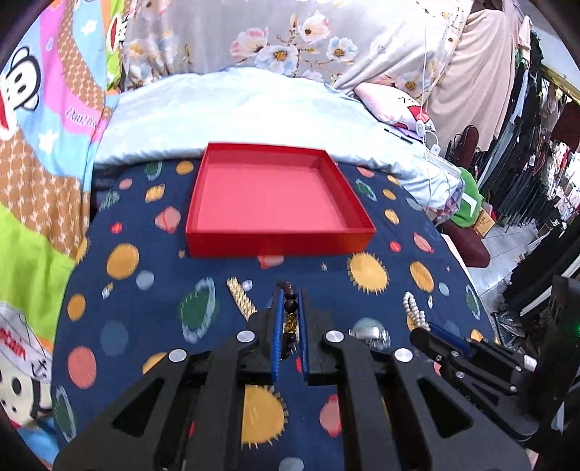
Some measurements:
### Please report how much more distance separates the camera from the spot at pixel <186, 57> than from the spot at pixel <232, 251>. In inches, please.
19.0 in.

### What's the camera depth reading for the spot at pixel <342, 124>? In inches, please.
26.7 in.

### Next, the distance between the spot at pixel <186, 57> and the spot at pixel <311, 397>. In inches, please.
51.0 in.

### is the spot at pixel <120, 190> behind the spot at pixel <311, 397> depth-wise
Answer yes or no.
Yes.

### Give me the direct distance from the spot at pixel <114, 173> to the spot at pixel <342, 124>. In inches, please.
27.1 in.

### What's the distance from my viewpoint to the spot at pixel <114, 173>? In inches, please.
14.3 in.

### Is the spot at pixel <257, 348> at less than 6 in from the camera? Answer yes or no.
Yes.

